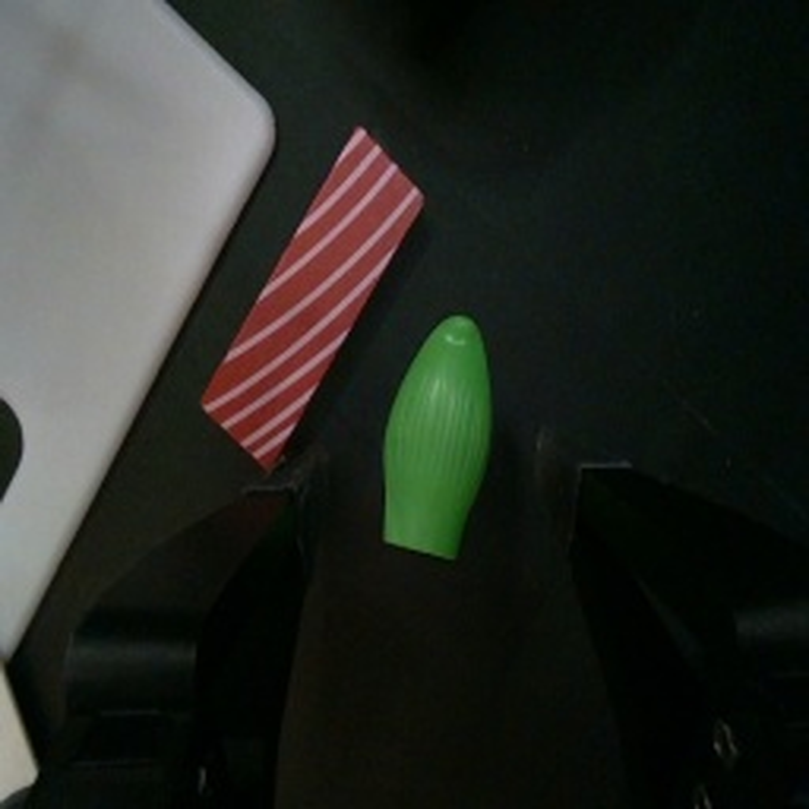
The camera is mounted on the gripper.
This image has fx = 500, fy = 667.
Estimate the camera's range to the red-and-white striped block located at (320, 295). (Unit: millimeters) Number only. 149
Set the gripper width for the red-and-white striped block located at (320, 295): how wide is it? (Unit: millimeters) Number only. 26
